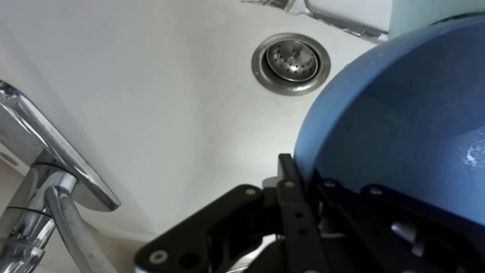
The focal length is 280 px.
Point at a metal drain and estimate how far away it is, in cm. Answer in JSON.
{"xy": [291, 62], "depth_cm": 42.7}
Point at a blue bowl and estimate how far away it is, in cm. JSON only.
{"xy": [409, 125], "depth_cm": 18.6}
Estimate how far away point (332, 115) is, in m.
0.13
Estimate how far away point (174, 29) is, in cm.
35.9
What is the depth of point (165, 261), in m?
0.08
